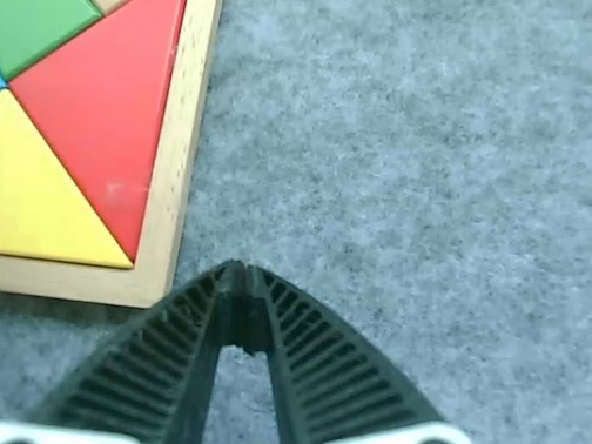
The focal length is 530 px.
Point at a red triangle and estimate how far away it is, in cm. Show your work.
Location: (94, 96)
Edges: (11, 82), (162, 111)
Apparent size = sqrt((162 - 11)^2 + (111 - 82)^2) = 154 px
Physical size: about 4.6 cm
Depth = focal length * physical size / apparent size = 530 * 4.6 / 154 = 15.8 cm
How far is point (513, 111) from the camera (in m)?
0.160
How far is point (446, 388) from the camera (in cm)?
13.9
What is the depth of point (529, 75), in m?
0.163
